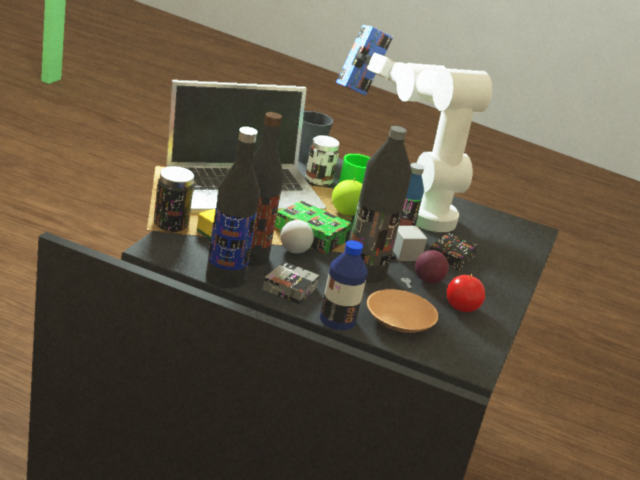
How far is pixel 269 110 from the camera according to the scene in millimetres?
2218

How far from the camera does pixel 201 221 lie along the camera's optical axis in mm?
1932

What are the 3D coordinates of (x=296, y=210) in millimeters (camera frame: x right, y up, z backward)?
(-49, 62, -2016)

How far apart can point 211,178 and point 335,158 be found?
0.967 ft

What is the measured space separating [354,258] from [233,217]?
22.9 centimetres

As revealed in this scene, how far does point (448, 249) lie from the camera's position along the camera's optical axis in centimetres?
202.0

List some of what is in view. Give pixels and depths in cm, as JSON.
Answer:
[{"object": "ball", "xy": [296, 236], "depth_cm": 190.1}, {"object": "box", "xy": [356, 66], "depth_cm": 247.9}]

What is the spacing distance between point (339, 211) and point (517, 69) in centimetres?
276.2

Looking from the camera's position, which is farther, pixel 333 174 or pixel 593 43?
pixel 593 43

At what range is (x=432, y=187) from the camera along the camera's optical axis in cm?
209.8

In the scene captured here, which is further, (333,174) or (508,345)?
(333,174)

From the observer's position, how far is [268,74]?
4.894m

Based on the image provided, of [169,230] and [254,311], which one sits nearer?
[254,311]

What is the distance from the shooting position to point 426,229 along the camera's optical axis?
214.3 centimetres

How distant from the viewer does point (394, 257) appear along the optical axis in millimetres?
1993

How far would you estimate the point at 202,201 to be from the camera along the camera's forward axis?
2.046 m

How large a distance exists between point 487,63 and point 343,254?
10.579 feet

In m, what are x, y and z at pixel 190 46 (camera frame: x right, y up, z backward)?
(-0.686, 1.025, -5.069)
